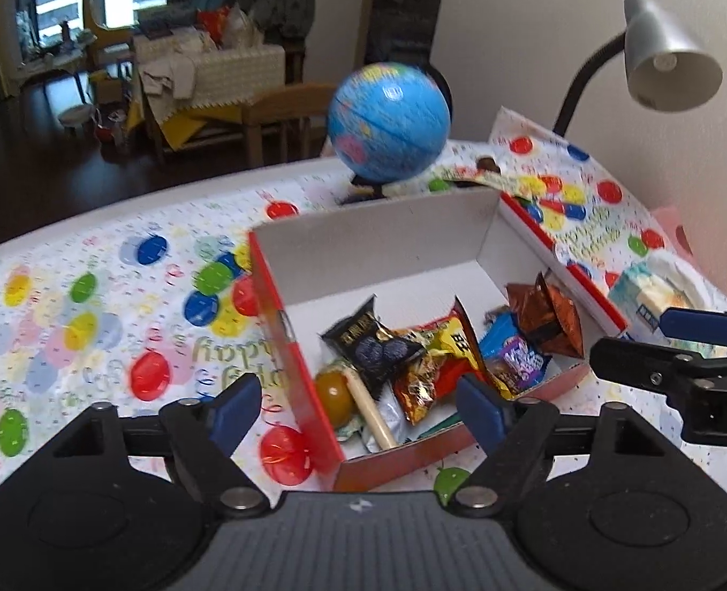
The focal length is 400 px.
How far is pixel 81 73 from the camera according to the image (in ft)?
8.459

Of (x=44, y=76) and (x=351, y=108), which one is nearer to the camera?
(x=351, y=108)

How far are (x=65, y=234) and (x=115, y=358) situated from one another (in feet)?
0.804

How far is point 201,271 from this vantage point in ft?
1.397

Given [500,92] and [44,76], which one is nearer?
[500,92]

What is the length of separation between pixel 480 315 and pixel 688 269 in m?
0.284

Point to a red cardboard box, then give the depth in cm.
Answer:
(284, 334), 27.1 cm

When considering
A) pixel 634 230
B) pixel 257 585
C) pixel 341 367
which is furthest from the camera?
pixel 634 230

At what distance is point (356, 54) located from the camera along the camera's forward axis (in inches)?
76.52

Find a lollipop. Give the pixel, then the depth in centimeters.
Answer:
[334, 391], 30.9 centimeters

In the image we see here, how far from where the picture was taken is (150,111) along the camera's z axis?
1557 millimetres

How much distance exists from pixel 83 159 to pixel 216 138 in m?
0.930

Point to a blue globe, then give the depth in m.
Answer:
(391, 123), 0.372 m

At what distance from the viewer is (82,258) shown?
1.353ft

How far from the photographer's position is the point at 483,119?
99.7cm

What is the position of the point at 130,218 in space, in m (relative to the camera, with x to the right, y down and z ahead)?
(-0.317, -0.103, 0.473)

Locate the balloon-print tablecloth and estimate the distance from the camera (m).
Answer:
(69, 313), 0.358 m

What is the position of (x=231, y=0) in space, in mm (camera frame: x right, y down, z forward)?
(-873, -1946, 2023)

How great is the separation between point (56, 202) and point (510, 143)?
6.891 ft

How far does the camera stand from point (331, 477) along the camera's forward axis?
24.3 cm

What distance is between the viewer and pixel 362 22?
1.800m
